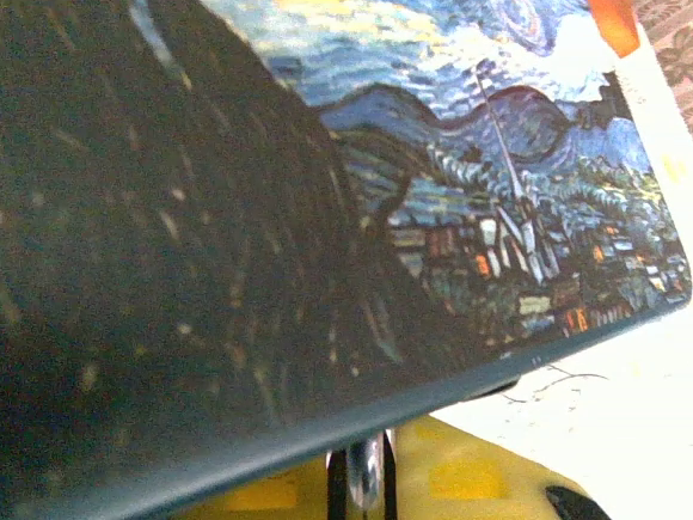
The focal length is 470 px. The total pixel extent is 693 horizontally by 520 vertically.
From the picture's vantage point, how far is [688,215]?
15.81 inches

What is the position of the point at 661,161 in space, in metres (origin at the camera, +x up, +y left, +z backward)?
(0.086, -0.276, -0.401)

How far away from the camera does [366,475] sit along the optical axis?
0.065m

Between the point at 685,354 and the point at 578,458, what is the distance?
16.4cm

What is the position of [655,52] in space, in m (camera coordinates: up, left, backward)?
(0.256, -0.380, -0.565)

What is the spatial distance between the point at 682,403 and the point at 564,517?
0.280 m

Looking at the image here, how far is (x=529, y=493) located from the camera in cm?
6.1

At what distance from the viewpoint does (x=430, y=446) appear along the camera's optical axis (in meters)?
0.075

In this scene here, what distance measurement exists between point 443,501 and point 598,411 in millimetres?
184

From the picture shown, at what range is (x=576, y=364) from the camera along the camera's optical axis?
212mm

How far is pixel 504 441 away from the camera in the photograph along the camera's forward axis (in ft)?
0.540

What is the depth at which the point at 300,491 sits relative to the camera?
0.064 meters

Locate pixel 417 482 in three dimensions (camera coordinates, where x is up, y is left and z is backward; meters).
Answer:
(-0.031, -0.010, -0.065)

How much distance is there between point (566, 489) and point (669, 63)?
2.189 ft

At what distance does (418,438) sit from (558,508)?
0.025 metres

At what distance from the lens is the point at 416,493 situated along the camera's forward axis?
0.062 m

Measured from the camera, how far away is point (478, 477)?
71mm

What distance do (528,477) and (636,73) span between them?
1.642ft
